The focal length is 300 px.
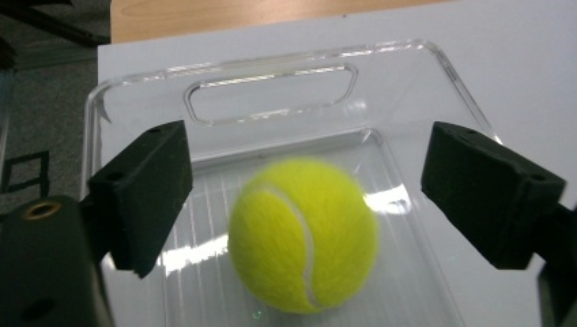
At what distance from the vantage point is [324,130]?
198mm

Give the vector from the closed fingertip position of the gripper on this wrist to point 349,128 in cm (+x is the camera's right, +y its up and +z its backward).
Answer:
(3.6, 1.9, -9.3)

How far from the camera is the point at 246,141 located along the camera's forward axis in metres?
0.191

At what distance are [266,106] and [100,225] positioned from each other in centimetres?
12.8

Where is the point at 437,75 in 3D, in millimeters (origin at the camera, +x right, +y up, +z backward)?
(71, 42, -140)

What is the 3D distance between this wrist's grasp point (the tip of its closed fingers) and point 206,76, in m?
0.058

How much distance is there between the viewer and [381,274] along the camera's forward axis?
0.161 m

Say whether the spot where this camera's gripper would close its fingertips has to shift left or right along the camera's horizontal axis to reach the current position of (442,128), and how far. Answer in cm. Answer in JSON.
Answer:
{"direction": "right", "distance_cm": 4.4}

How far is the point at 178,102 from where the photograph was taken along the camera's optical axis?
0.462 feet

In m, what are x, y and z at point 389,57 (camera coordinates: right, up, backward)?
(0.050, 0.052, -0.144)

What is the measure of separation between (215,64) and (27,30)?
139.2 centimetres

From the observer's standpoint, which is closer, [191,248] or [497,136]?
[191,248]

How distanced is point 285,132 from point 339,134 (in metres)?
0.037

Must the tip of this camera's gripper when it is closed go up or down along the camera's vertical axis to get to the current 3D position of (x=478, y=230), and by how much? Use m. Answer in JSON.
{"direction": "down", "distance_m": 0.023}

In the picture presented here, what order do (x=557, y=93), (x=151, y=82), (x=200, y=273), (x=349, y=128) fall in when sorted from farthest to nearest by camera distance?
1. (x=557, y=93)
2. (x=349, y=128)
3. (x=200, y=273)
4. (x=151, y=82)

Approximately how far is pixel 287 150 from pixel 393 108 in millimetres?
86

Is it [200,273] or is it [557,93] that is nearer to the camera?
[200,273]

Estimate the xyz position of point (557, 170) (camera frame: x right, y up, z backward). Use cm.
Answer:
(18.5, -0.5, -20.2)

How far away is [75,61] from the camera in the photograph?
1043 mm

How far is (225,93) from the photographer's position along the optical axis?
0.560 feet

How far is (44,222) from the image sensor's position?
0.060m

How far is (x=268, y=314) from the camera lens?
0.148m

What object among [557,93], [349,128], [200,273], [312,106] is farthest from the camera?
[557,93]

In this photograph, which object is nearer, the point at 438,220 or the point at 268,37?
the point at 438,220

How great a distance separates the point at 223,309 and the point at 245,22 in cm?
24.4

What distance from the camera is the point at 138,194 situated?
0.070 metres

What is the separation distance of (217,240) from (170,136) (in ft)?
0.302
